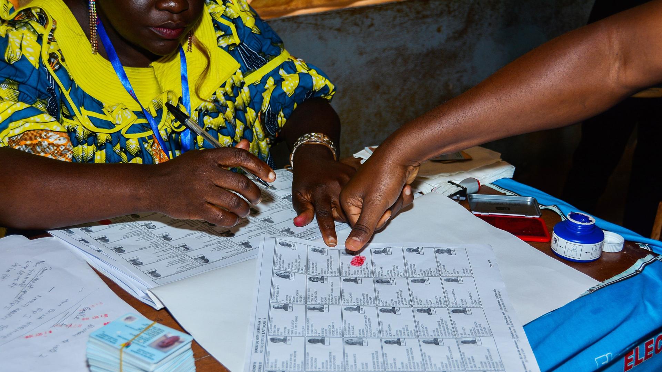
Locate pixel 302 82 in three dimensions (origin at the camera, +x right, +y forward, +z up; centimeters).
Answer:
(-8, 153, 30)

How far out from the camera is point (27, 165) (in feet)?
3.25

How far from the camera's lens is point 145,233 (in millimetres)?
1021

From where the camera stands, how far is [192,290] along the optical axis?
821mm

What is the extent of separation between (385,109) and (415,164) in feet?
6.07

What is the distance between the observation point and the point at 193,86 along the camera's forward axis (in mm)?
1372

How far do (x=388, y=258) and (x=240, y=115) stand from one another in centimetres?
71

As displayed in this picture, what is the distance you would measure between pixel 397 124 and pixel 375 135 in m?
0.14

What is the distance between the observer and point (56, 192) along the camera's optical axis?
0.98 meters

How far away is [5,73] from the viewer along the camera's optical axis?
3.57 feet

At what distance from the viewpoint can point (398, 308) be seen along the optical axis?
2.61ft

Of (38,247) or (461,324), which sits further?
(38,247)

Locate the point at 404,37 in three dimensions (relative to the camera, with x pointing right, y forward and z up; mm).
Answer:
(383, 2691, 772)

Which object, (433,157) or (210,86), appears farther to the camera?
(210,86)

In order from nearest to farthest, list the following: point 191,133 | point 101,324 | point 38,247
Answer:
1. point 101,324
2. point 38,247
3. point 191,133

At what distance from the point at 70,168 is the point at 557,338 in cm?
91

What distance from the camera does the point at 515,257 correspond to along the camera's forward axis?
3.10 ft

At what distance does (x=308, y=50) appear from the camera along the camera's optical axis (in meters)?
2.45

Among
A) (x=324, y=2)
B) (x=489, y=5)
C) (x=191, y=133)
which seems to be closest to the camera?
(x=191, y=133)

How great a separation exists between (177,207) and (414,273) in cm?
46

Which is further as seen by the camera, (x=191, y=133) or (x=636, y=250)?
(x=191, y=133)

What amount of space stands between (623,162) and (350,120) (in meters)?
2.14

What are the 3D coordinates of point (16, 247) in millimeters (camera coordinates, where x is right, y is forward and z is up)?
(-572, 944, -111)
